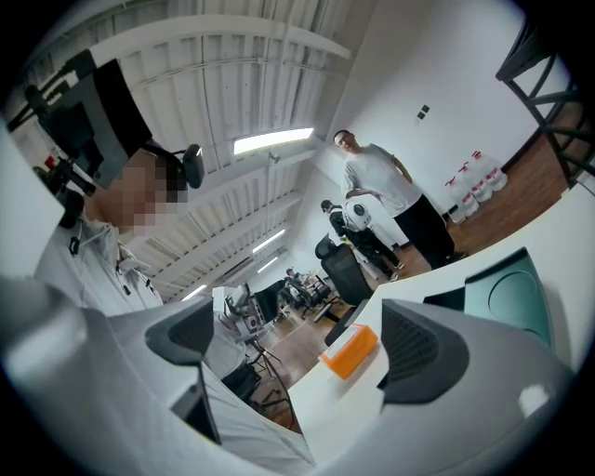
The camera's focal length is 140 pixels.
Roughly how much farther back than the orange pack located at <351, 351> is the spot at pixel <297, 182>? 11.1 ft more distance.
The spot at pixel <305, 111> vs the spot at pixel <302, 146>: is the first one farther from the camera? Reply YES or NO. NO
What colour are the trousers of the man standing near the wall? Black
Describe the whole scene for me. This is a tilted fisheye view of a large indoor workspace with a white beamed ceiling and bright strip lights. A white table with an orange box and a green object on it is close to the gripper, and a person wearing gear on their head is at the left. Further back there are more people, office chairs and some equipment, with clear bottles on the floor by the wall.
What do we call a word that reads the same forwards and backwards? It is called a palindrome.
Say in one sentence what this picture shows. A wide-angle gripper camera looks over a white table towards several people in a workspace with office chairs and a white ceiling.
